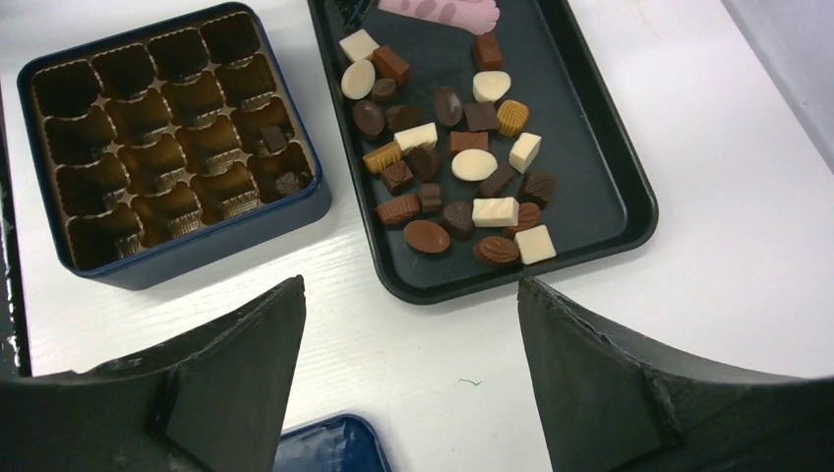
> What about the chocolate @ (427, 236), within 13 cm of the jaw tips? True or false?
False.
> How far ahead of the fingertips, along the gripper's axis, is the black tray @ (600, 211)? I need it in centimetres. Leave out the unit.
17.2
> Would you need to slide right to line up with the black tray @ (600, 211)? True or false?
True.
